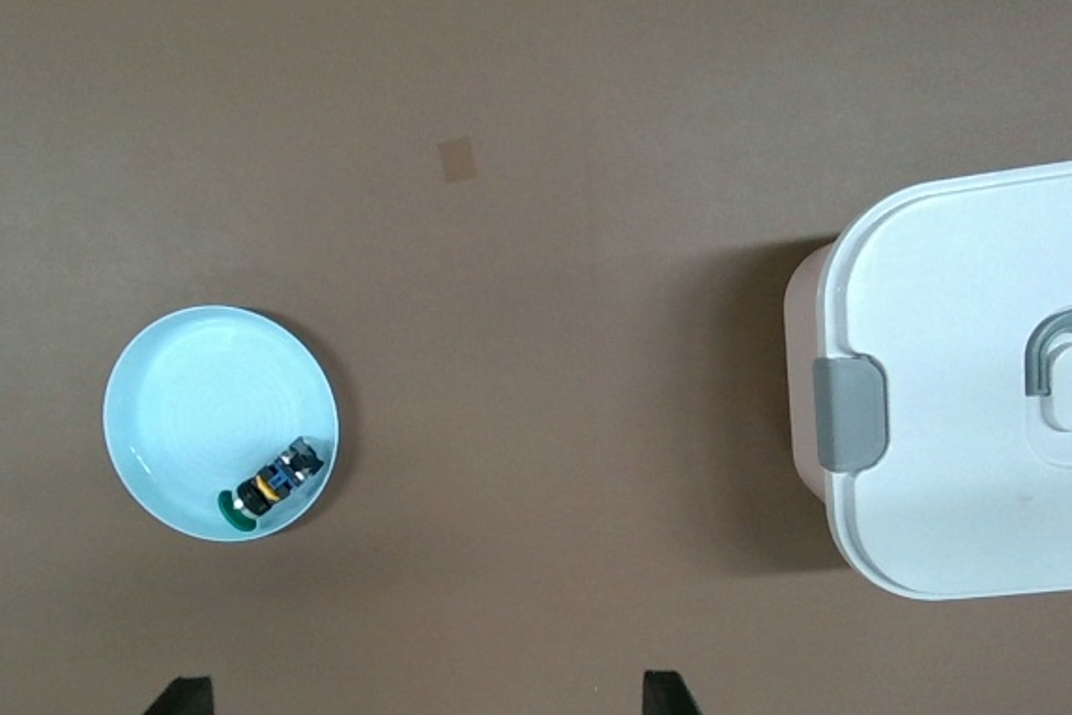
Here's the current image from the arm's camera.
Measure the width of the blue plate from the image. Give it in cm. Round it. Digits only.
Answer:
19
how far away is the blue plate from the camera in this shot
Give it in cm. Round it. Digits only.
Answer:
57
